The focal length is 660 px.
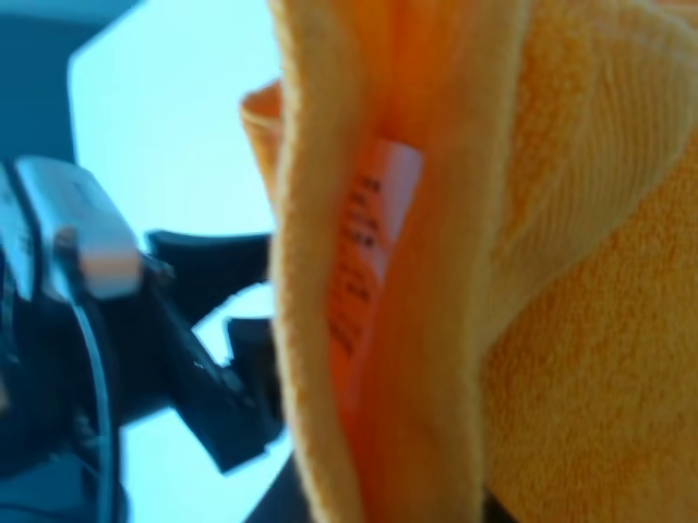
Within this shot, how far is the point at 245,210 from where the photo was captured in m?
0.390

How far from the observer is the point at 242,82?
36.7cm

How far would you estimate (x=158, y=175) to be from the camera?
48.7cm

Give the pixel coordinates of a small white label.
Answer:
(365, 256)

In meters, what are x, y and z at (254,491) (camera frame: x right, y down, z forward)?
(-0.064, 0.150, 0.439)

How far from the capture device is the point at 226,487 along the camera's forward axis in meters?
0.475

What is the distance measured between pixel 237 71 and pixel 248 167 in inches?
2.07

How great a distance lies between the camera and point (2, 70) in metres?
0.735

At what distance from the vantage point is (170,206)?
47.9 centimetres

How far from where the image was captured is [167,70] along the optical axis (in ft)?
1.455

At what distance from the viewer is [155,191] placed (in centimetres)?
49.7

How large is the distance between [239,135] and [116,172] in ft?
0.736

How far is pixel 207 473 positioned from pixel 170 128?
254 millimetres

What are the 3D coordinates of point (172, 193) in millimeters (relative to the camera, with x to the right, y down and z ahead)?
(-127, -50, 472)

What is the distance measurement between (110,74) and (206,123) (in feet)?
0.559
